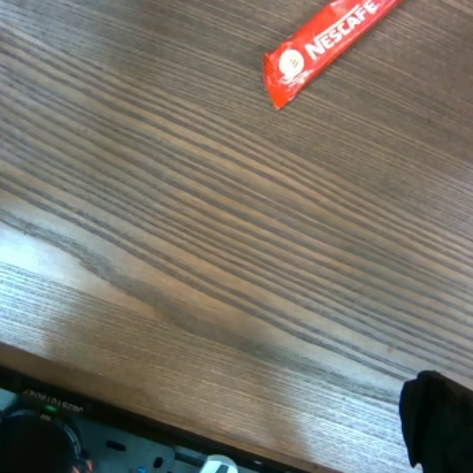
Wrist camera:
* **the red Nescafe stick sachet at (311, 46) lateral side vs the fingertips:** right
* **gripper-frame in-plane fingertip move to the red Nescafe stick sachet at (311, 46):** right by 6.6 centimetres, then up by 6.1 centimetres
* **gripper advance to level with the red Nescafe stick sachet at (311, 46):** 22.0 centimetres
